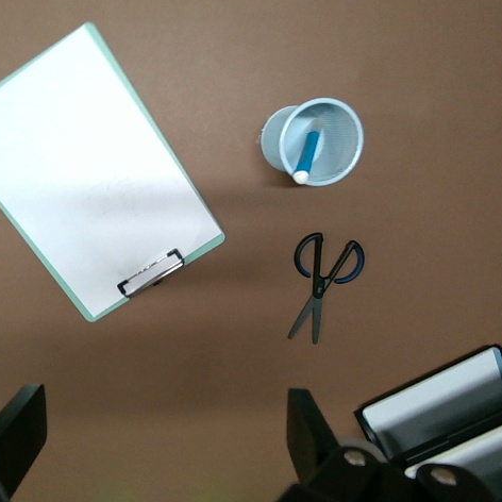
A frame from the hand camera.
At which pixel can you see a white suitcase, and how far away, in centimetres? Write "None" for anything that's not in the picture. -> None
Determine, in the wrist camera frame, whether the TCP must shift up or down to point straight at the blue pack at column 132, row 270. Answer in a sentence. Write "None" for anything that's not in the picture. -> None
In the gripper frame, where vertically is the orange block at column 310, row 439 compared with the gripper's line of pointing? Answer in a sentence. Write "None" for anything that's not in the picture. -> None
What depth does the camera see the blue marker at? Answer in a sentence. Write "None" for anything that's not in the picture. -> From the viewpoint of this photo, the blue marker is 44.7 centimeters away.
